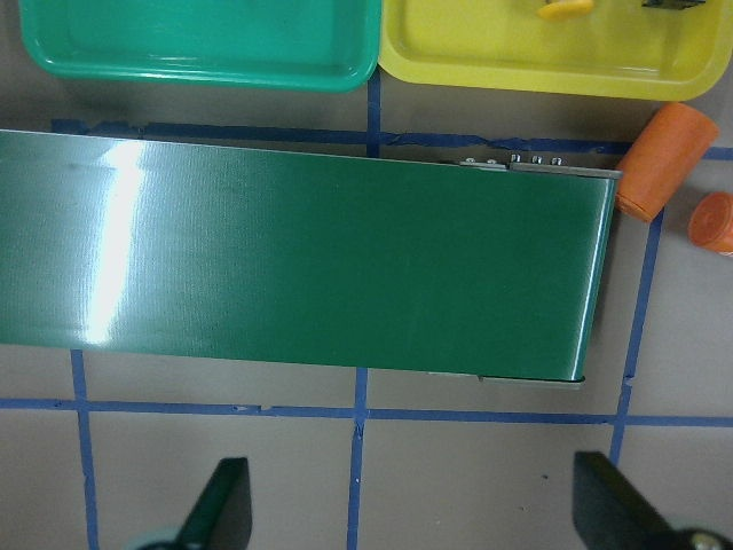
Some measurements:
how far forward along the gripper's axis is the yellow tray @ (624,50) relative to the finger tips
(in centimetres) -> 26.8 cm
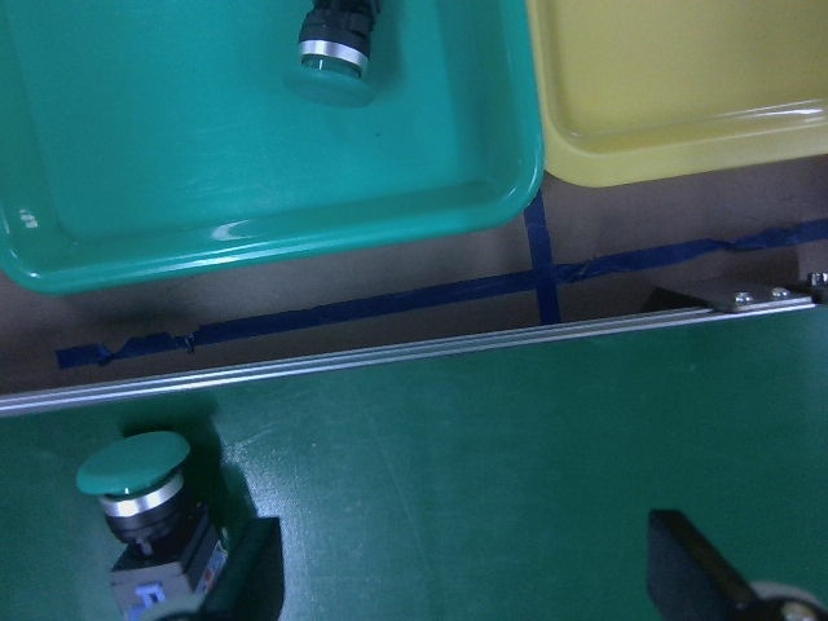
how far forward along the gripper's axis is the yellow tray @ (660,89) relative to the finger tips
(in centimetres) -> 13.5 cm
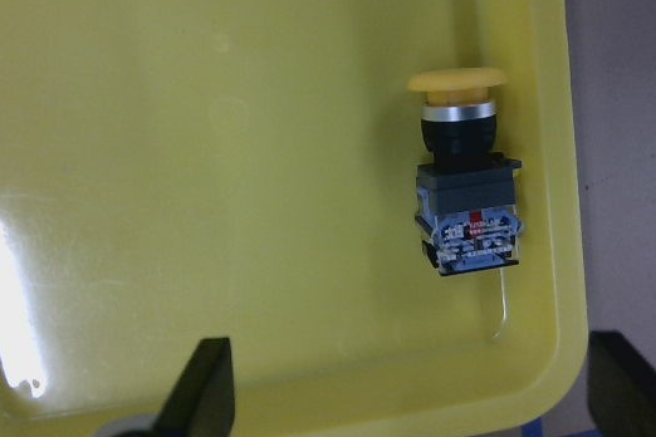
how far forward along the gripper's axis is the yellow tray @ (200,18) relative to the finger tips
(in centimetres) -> 8.0 cm
